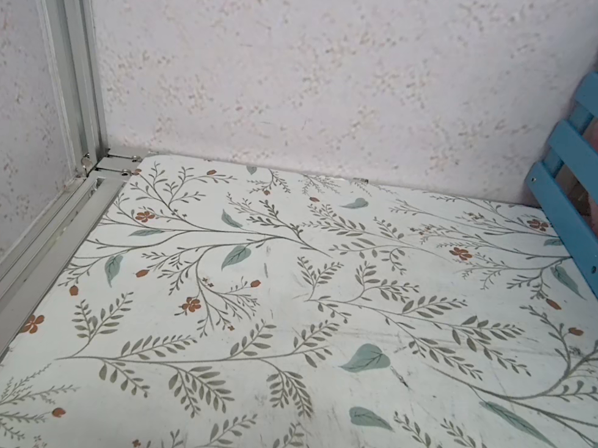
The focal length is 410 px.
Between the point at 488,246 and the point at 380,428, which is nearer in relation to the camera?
the point at 380,428

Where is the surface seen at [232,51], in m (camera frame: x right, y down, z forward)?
(-0.068, -0.154, 0.411)

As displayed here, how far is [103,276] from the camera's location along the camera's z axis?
27.2cm

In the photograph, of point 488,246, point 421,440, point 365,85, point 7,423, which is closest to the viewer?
point 7,423

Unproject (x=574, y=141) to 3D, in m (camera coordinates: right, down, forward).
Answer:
(0.223, -0.061, 0.416)

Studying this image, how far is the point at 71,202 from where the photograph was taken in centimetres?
36.8

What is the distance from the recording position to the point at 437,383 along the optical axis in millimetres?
256

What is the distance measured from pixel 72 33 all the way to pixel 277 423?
0.366m

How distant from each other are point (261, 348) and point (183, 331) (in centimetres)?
5.1

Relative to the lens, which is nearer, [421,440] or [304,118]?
[421,440]

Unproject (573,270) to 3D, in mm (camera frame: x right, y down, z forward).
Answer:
(204, 37, 370)

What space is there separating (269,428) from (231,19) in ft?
1.110

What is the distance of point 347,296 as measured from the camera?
0.298 meters

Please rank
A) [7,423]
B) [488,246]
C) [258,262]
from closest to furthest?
[7,423] → [258,262] → [488,246]

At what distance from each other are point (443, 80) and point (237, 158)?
0.203 metres

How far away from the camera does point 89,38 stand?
0.388 metres

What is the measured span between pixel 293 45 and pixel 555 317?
29.3cm

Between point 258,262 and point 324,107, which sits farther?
point 324,107

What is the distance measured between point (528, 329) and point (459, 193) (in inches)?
7.46

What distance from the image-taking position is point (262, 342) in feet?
0.832

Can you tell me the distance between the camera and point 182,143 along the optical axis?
0.455m

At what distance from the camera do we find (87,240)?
0.984ft

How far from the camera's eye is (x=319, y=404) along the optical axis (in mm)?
228
